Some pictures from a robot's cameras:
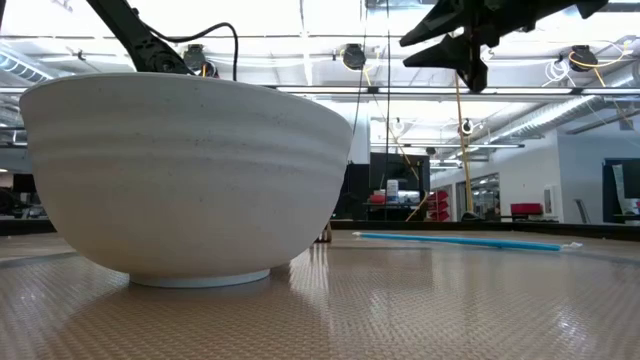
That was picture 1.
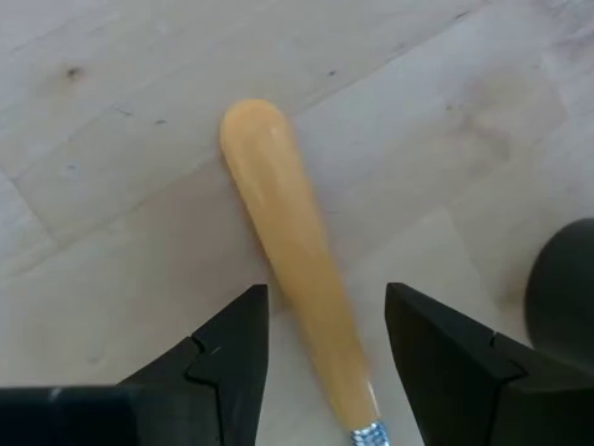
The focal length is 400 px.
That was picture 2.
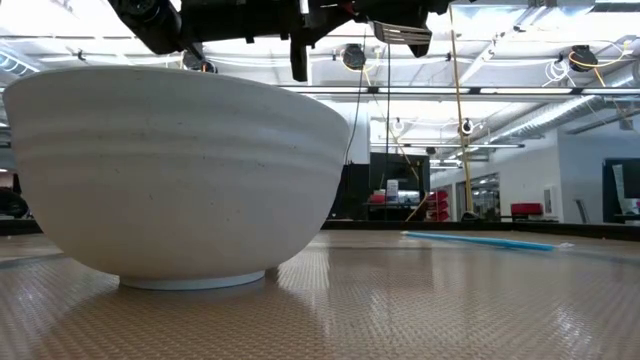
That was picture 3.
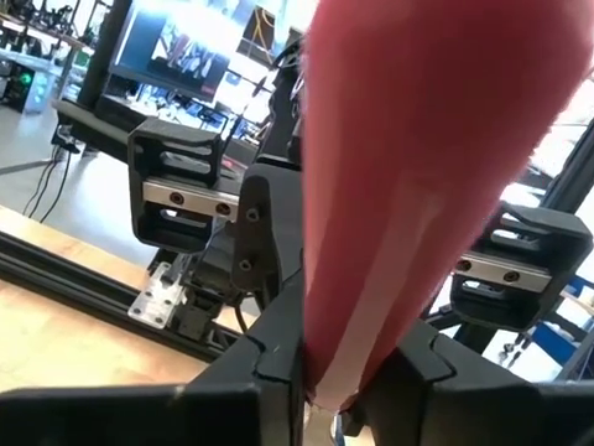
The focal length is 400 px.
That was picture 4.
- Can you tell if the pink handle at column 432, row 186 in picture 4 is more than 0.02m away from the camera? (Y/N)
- Y
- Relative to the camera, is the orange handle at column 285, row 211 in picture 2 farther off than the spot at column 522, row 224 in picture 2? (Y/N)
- N
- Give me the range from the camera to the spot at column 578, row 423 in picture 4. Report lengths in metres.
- 0.036m
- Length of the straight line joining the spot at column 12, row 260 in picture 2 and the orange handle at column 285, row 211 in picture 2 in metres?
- 0.069m
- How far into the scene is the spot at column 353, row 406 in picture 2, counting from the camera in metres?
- 0.117m
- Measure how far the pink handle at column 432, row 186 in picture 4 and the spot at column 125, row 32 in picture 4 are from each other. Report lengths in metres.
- 0.968m
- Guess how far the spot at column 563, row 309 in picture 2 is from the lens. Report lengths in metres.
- 0.128m
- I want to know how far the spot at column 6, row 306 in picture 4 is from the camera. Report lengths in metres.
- 0.442m
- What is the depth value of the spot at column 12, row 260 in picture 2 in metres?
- 0.096m
